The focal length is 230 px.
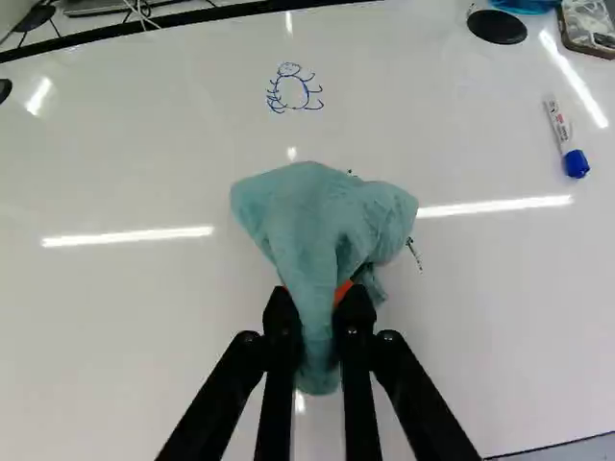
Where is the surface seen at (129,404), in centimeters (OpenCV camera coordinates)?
(-15.9, 14.0, 19.1)

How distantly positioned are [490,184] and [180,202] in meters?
0.342

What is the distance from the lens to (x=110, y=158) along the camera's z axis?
11.11 inches

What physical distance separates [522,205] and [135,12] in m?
0.649

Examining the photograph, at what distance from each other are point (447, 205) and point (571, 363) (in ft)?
0.557

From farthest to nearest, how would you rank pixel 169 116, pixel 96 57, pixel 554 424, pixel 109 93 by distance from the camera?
pixel 96 57, pixel 109 93, pixel 169 116, pixel 554 424

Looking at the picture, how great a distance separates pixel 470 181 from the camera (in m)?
0.249

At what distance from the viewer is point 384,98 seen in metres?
0.296

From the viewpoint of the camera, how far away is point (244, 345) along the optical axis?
11.9 centimetres

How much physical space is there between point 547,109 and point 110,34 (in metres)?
0.688

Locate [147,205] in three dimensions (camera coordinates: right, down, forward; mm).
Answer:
(-191, -41, 258)

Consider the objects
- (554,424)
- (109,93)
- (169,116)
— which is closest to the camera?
(554,424)

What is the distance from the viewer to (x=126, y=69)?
34.0cm

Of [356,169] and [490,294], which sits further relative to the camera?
[356,169]

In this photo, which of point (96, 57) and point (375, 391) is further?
point (96, 57)

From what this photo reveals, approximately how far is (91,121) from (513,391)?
0.564m

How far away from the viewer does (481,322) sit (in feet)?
0.657

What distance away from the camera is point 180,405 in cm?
18.9

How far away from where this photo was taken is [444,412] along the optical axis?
8.8 cm

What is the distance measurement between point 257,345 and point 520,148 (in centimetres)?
34.1

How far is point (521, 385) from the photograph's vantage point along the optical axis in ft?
0.597

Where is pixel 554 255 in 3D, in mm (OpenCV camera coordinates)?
(230, 14, 216)
